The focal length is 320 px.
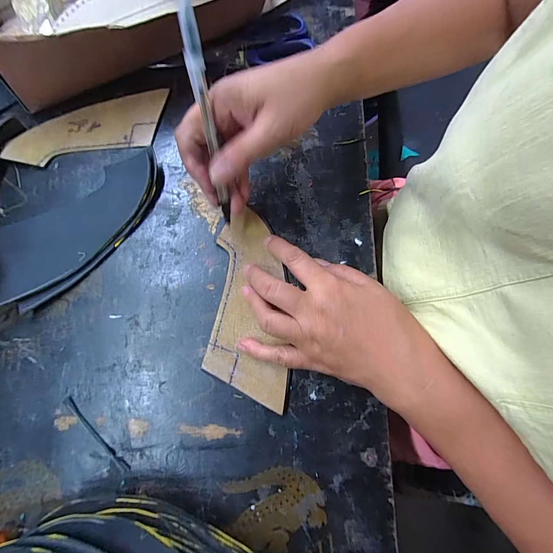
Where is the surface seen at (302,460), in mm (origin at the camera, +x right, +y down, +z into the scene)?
(20, 144, 254)

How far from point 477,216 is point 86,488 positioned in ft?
1.12

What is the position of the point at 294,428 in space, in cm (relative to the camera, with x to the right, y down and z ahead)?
(1.5, 12.2, 26.1)

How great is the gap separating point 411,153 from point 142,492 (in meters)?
0.63

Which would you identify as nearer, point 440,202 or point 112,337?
point 440,202

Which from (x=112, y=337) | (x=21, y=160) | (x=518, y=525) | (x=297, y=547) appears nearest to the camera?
(x=518, y=525)

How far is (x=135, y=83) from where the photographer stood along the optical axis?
349mm

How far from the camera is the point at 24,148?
32.3 centimetres

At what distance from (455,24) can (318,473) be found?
378mm

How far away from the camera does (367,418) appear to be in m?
0.26

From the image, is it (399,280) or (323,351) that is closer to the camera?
(323,351)

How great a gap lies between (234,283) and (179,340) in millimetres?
68

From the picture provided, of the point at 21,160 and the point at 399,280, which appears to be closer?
the point at 399,280

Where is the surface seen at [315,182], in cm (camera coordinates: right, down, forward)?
(4.0, -9.6, 32.2)

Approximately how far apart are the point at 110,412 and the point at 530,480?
11.78 inches

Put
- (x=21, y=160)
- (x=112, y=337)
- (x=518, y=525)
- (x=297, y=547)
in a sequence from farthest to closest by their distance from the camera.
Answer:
(x=21, y=160) > (x=112, y=337) > (x=297, y=547) > (x=518, y=525)

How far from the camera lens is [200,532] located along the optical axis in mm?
223

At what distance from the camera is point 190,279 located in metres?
0.29

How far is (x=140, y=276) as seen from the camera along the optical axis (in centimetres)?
29.5

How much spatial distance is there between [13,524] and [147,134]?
35.4 centimetres

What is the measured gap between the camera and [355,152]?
333mm

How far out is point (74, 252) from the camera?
29.2 centimetres

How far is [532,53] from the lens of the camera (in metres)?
0.17
